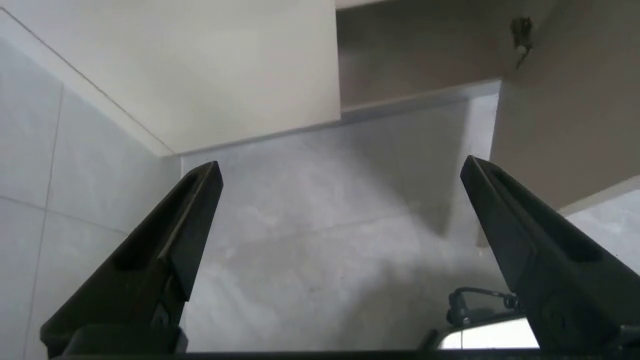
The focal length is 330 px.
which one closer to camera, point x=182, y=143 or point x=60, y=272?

point x=60, y=272

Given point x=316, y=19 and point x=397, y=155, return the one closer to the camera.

point x=316, y=19

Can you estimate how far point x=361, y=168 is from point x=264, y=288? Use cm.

about 35.9 centimetres

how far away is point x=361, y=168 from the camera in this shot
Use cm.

about 80.4 centimetres

